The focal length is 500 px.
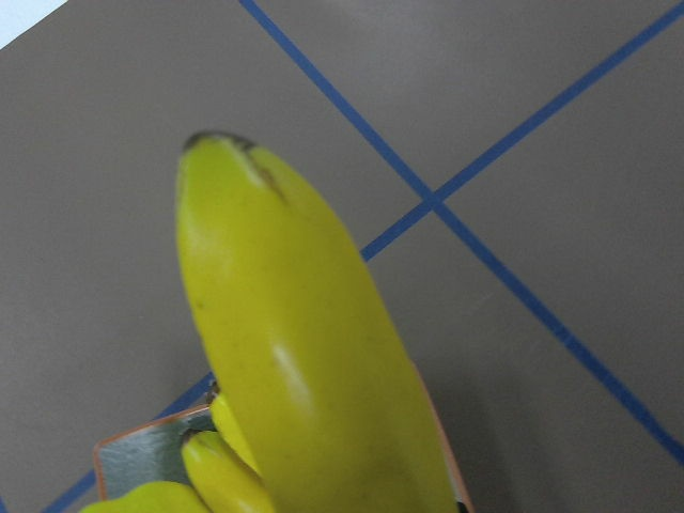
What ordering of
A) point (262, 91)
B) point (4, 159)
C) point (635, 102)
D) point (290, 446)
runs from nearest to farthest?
point (290, 446)
point (635, 102)
point (262, 91)
point (4, 159)

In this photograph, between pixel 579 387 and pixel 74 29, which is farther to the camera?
pixel 74 29

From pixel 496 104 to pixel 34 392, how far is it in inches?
16.76

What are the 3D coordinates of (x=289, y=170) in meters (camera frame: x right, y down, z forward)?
(-0.013, -0.022, 0.126)

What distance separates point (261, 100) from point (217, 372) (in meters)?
0.339

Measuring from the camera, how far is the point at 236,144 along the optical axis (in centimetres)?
12.8

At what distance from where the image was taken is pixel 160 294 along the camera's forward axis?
39.2 centimetres

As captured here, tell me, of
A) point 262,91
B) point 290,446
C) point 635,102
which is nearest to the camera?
point 290,446

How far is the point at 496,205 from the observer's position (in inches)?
13.94

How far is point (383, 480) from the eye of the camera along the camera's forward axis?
10.8 cm

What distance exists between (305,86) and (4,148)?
290mm

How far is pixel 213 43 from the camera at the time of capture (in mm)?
438

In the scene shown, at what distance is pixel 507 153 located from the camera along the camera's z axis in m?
0.361

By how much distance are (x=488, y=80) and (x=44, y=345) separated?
1.349 feet

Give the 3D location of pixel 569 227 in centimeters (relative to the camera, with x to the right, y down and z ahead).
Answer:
(15.6, -2.2, 34.1)

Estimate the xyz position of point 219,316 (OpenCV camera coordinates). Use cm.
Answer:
(-2.7, 1.3, 11.1)

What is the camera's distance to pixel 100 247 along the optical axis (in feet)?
1.357

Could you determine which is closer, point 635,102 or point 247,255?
point 247,255

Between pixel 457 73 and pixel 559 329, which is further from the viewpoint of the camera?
pixel 457 73

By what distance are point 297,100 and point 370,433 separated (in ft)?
1.132

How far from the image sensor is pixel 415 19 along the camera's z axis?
0.403m

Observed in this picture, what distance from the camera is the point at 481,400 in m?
0.326

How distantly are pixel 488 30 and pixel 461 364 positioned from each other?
25.8 cm
